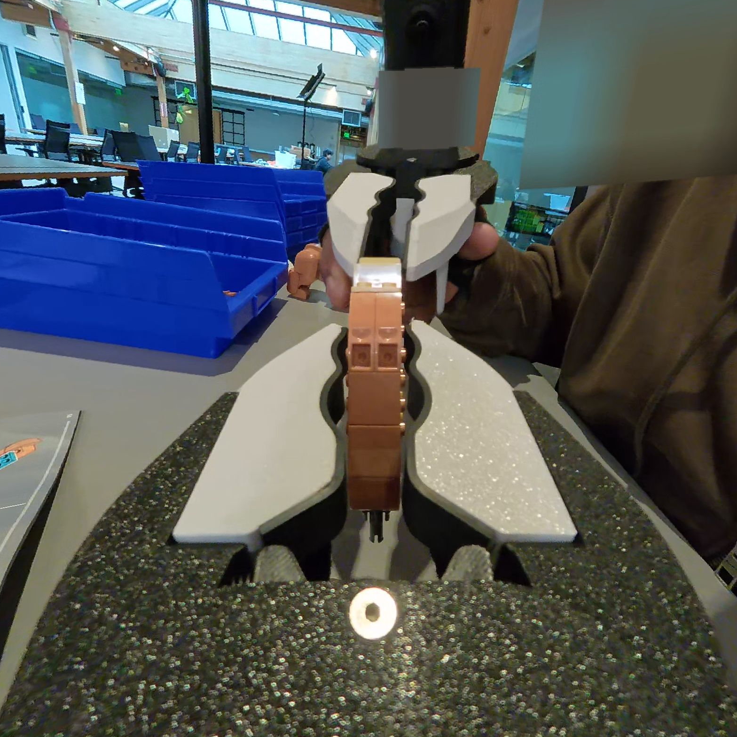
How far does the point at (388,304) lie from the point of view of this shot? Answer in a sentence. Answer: The point at (388,304) has a depth from the camera of 11.4 cm.
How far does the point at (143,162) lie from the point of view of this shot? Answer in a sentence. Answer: The point at (143,162) has a depth from the camera of 68.4 cm.
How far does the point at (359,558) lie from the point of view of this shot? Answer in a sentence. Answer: The point at (359,558) has a depth from the camera of 19.9 cm.
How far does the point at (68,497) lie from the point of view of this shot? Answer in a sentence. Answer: The point at (68,497) has a depth from the camera of 20.8 cm.
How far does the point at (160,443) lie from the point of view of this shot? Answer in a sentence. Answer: The point at (160,443) has a depth from the camera of 25.3 cm.
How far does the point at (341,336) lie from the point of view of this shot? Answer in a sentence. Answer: The point at (341,336) has a depth from the camera of 11.8 cm.
